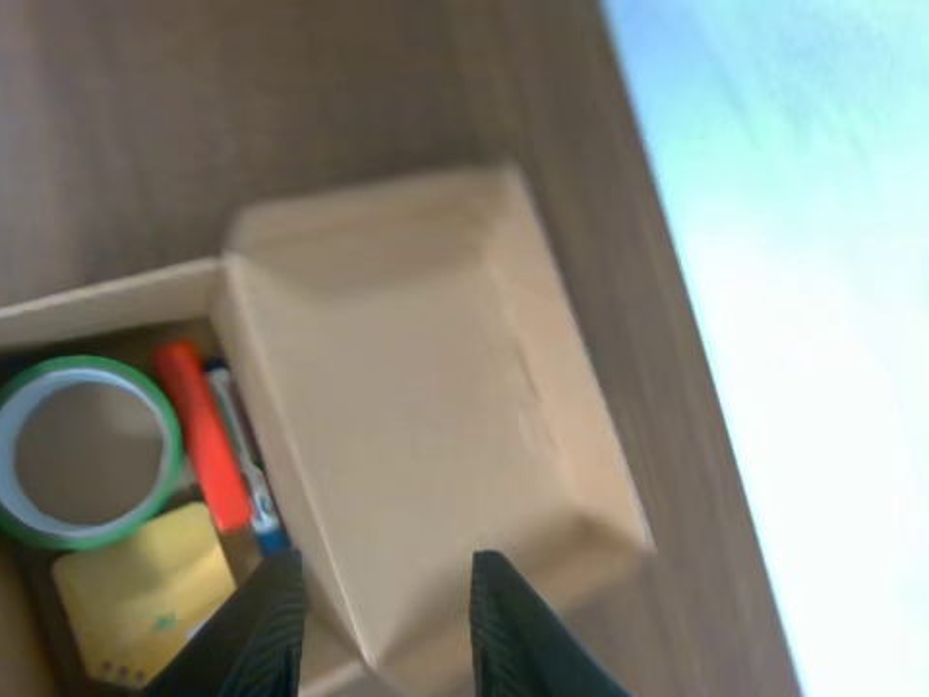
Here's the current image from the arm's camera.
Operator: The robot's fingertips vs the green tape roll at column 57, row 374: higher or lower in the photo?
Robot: lower
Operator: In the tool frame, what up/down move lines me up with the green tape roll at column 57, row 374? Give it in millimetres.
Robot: 64 down
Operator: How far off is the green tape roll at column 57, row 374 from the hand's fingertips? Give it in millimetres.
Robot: 258
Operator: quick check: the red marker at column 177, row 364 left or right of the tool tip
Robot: left
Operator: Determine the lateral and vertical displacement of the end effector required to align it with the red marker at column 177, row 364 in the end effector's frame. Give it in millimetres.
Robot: 113 left / 75 down
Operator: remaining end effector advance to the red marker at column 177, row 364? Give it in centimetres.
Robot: 22
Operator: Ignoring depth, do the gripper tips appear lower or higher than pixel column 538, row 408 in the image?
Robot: lower
